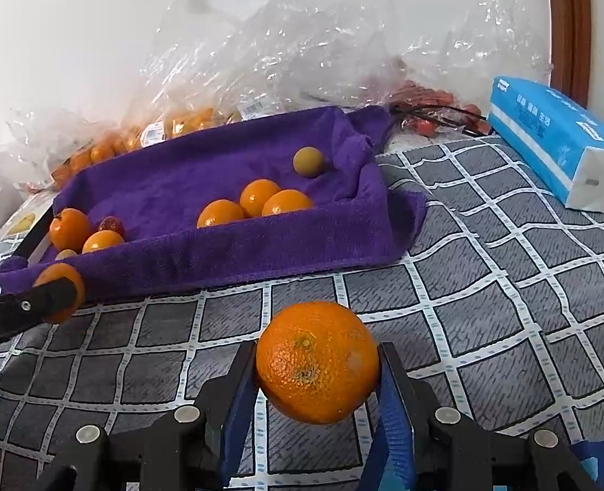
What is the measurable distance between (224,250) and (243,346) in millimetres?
93

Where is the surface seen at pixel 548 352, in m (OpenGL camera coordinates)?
(0.105, -0.044, -0.111)

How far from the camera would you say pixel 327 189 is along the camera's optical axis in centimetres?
26.5

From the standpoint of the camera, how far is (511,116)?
0.840ft

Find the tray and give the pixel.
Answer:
(311, 248)

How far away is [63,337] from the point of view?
19.1 cm

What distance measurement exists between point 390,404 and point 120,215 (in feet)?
1.008

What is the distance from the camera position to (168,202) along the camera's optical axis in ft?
0.994

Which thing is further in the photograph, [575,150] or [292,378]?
[575,150]

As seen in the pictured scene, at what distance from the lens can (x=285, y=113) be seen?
0.350 meters

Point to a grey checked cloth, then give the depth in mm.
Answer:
[530, 303], 141 mm

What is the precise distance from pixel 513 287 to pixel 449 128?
0.237 metres

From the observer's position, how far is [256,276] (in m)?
0.199

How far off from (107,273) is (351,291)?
159mm

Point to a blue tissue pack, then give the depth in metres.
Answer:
[563, 144], 0.185 metres

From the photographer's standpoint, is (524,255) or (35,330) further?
(35,330)

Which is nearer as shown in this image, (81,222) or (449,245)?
(449,245)

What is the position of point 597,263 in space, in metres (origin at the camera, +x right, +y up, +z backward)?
(0.177, -0.008, -0.146)

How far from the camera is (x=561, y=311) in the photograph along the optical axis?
13.4cm

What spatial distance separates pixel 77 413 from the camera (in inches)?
5.56
